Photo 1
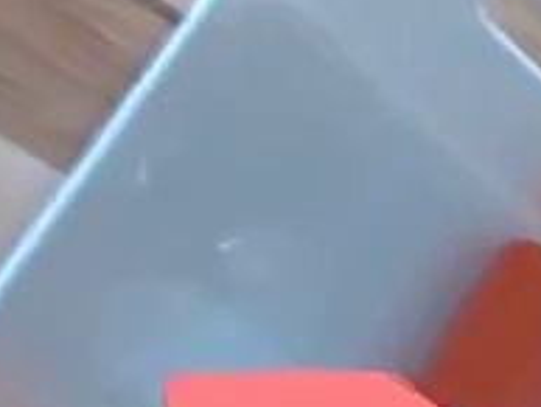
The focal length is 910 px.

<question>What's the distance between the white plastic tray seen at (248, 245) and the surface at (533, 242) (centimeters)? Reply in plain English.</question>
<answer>Between the white plastic tray seen at (248, 245) and the surface at (533, 242), the distance is 6.7 centimetres.</answer>
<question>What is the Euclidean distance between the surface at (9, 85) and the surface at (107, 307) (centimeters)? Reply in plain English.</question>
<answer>The surface at (107, 307) lies at a distance from the surface at (9, 85) of about 5.4 centimetres.</answer>
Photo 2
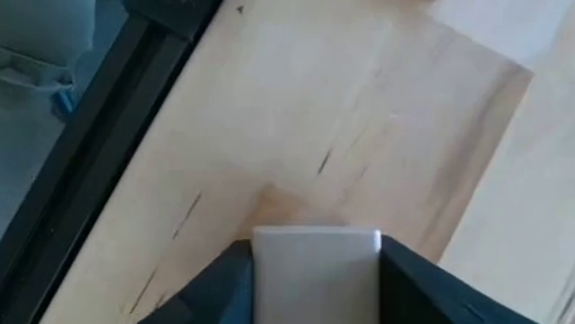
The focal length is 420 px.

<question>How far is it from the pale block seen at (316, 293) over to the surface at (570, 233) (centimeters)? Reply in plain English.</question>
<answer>As the crow flies, the pale block seen at (316, 293) to the surface at (570, 233) is 8.7 centimetres.</answer>
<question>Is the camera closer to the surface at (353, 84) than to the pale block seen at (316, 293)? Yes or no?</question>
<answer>No</answer>
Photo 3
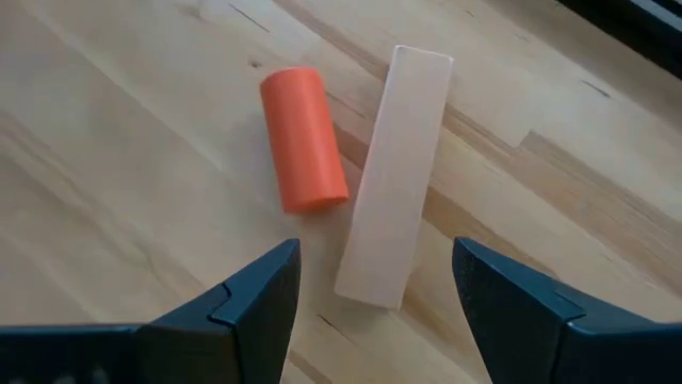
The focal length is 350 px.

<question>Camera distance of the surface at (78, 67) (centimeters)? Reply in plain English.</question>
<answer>Along the camera's viewing axis, the surface at (78, 67) is 18.7 centimetres out.</answer>
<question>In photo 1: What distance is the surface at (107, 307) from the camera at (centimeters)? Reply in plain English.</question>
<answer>Looking through the camera, the surface at (107, 307) is about 21.1 centimetres away.</answer>
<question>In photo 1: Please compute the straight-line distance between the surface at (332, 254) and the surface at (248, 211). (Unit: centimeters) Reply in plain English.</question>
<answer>Between the surface at (332, 254) and the surface at (248, 211), the distance is 2.4 centimetres.</answer>
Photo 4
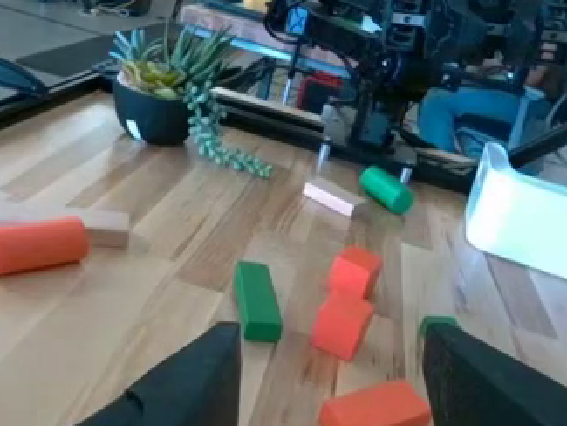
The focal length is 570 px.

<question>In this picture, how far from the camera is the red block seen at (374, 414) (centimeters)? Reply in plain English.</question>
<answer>The distance from the camera to the red block seen at (374, 414) is 30.3 centimetres.</answer>
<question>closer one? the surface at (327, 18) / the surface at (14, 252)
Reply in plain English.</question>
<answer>In this photo, of the surface at (327, 18) and the surface at (14, 252), the one closer to the camera is the surface at (14, 252).</answer>
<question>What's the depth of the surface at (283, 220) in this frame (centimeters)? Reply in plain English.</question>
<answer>From where the picture was taken, the surface at (283, 220) is about 53.6 centimetres away.</answer>
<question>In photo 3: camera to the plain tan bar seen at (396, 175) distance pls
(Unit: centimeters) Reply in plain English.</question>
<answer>The plain tan bar seen at (396, 175) appears at a camera distance of 16.6 centimetres.</answer>
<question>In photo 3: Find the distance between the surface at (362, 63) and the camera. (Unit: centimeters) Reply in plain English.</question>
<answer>In camera coordinates, the surface at (362, 63) has a depth of 18.8 centimetres.</answer>
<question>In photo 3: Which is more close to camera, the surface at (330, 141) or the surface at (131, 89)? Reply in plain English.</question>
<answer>Between the surface at (330, 141) and the surface at (131, 89), the lens is nearest to the surface at (330, 141).</answer>
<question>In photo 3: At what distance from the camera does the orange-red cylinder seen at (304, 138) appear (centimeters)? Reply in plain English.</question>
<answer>The photo places the orange-red cylinder seen at (304, 138) at a depth of 15.2 centimetres.</answer>
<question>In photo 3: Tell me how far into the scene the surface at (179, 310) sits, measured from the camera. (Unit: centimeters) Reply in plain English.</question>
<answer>The surface at (179, 310) has a depth from the camera of 6.4 centimetres.</answer>
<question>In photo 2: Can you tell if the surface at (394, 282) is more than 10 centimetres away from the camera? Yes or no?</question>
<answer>No</answer>
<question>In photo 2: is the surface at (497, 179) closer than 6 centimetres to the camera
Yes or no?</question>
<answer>No</answer>
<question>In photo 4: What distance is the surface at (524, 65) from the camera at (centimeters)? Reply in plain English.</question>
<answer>The distance from the camera to the surface at (524, 65) is 53.1 centimetres.</answer>
